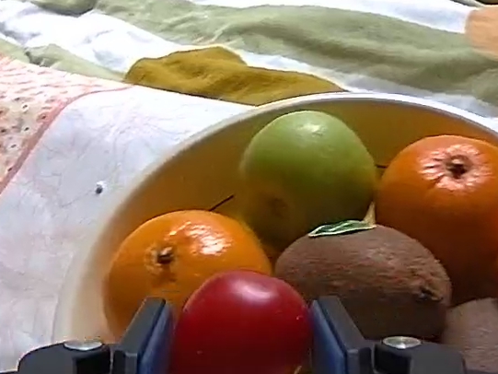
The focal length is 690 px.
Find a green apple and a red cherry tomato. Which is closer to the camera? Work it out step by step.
Green apple: pixel (309, 172), depth ≈ 24.9 cm
Red cherry tomato: pixel (243, 334), depth ≈ 12.9 cm
Compare the depths: 12.9 < 24.9
Closer to the camera: red cherry tomato
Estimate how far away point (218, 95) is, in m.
0.643
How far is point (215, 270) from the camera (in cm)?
22.0
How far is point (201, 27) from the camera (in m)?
0.739
